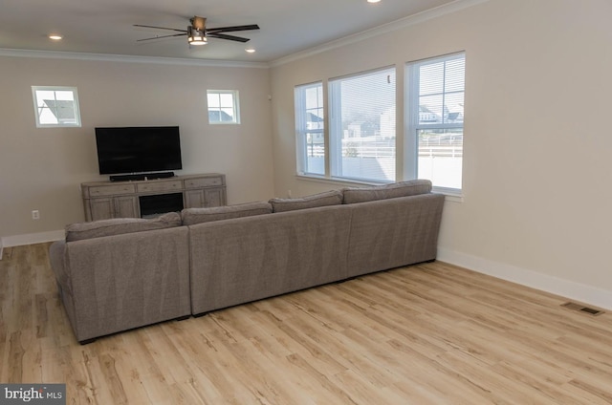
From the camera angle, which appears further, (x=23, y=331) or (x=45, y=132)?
(x=45, y=132)

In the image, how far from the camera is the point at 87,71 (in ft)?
19.7

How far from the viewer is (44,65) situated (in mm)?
5742

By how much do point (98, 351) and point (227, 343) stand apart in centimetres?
84

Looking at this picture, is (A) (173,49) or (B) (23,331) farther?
(A) (173,49)

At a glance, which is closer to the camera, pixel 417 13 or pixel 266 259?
pixel 266 259

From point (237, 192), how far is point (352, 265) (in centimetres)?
384

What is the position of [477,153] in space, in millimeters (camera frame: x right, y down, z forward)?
(1643, -471, 4086)

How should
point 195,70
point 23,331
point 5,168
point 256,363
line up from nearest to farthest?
1. point 256,363
2. point 23,331
3. point 5,168
4. point 195,70

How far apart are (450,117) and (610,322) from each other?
230 cm

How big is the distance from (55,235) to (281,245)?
13.9ft

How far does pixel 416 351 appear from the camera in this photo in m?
2.68

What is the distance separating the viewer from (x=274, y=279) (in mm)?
3557

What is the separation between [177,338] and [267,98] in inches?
207

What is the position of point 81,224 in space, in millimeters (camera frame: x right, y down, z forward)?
(-1531, 153, 2914)

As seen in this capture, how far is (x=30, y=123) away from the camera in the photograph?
18.8ft

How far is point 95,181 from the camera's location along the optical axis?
20.2ft

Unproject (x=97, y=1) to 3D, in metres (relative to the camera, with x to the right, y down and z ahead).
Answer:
(-1.83, -1.76, 3.73)

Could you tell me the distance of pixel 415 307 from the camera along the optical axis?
3.39 meters

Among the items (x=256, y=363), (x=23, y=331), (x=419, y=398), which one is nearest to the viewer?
(x=419, y=398)

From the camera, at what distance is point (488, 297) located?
3527 mm

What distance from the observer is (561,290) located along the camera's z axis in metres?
3.53

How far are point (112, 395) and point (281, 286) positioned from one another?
1.59 metres
